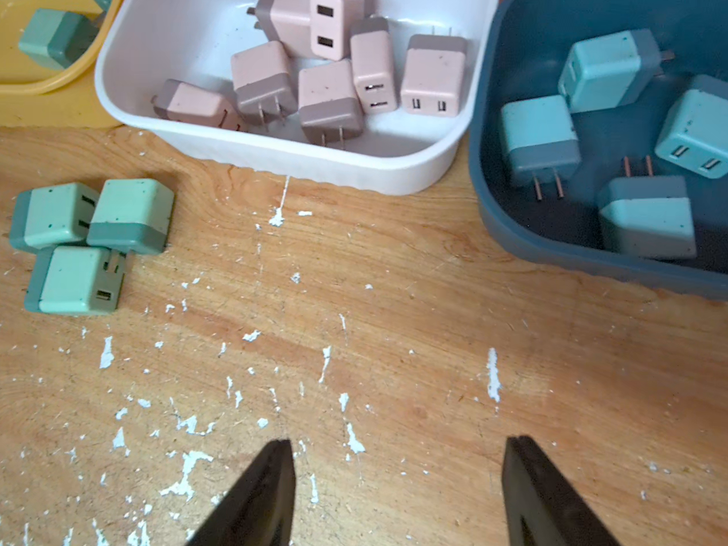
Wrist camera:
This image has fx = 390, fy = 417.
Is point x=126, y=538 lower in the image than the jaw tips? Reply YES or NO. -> YES
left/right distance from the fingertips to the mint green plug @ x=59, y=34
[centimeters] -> 27.6 centimeters left
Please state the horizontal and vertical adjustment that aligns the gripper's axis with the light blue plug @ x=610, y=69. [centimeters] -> 12.4 centimeters right, 7.0 centimeters up
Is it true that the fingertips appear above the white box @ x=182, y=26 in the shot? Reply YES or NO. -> NO
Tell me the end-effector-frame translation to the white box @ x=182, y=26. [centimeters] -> 17.0 centimeters left, 9.2 centimeters up, 27.4 centimeters forward
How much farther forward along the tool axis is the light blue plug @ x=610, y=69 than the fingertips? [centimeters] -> 18.4 centimeters
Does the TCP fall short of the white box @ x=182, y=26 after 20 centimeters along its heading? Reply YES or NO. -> YES
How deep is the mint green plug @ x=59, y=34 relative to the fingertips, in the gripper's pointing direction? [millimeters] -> 283 millimeters
